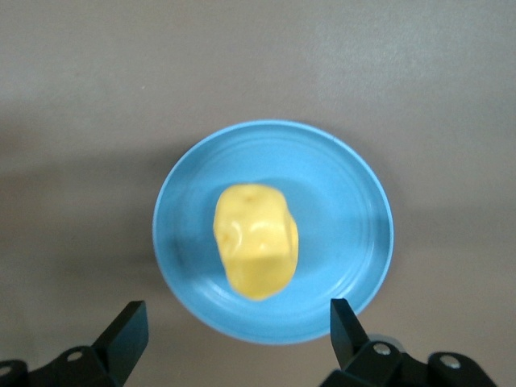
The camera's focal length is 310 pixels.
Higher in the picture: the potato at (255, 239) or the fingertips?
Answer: In the picture, the potato at (255, 239) appears higher than the fingertips.
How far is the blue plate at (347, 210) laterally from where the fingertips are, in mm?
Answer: Something like 86 mm right.
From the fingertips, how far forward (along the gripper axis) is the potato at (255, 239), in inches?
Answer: Approx. 3.0 in.
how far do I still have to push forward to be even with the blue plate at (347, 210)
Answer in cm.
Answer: Approximately 10.5 cm.
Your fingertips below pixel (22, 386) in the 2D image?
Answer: No.
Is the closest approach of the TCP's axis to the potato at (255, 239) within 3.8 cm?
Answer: yes
